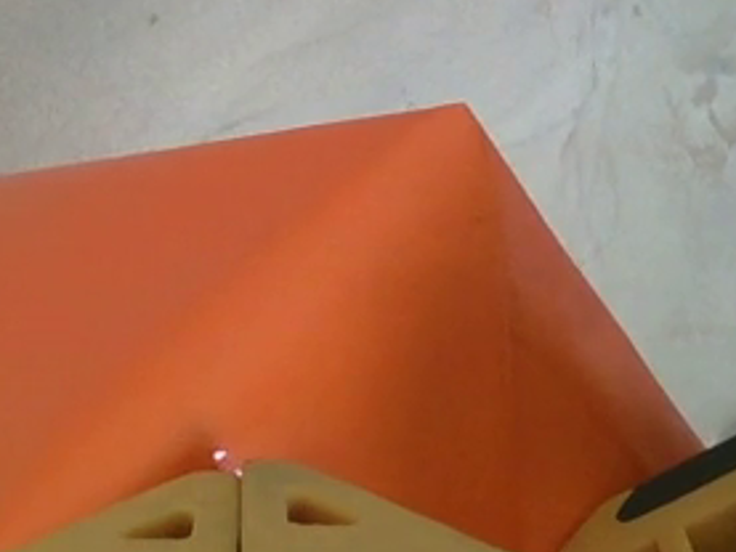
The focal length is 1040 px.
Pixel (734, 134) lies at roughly 438 millimeters from the camera.
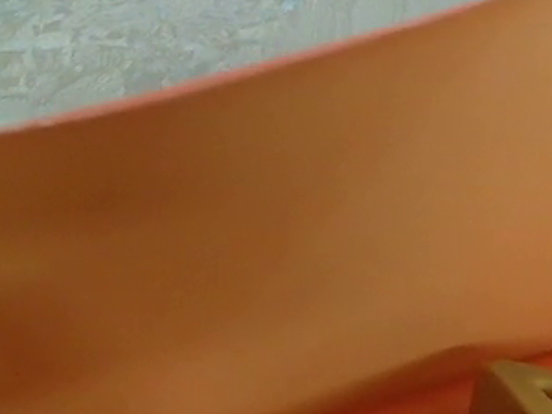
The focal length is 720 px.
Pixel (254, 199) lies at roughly 71 millimeters from the camera.
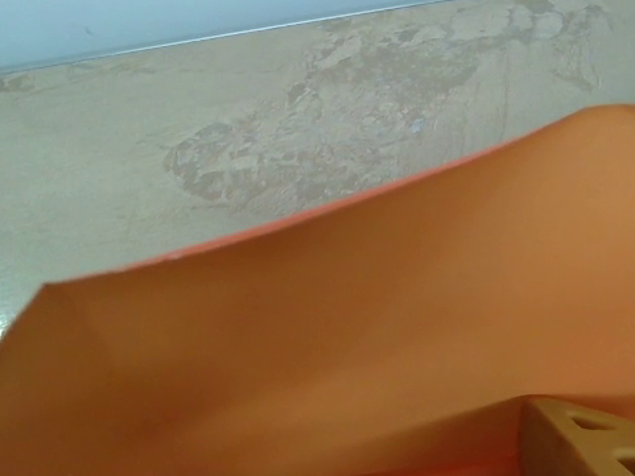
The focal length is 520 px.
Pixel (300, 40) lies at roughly 439 millimeters from the camera.
